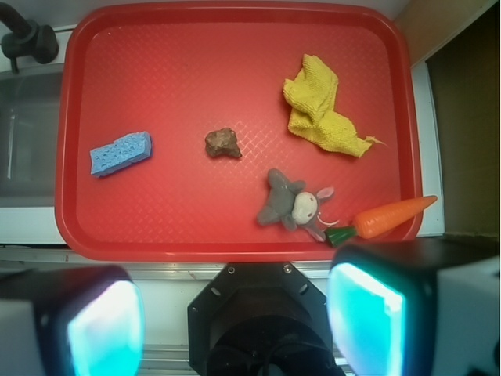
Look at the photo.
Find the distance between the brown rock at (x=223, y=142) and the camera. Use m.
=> Roughly 0.27 m
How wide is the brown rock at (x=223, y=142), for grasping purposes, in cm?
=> Roughly 3 cm
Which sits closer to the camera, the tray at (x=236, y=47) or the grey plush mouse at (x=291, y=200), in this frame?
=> The grey plush mouse
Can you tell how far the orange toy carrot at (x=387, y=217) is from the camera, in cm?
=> Roughly 27 cm
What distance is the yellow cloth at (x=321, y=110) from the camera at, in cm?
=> Roughly 26 cm
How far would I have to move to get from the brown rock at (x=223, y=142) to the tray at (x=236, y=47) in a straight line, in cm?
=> Roughly 13 cm
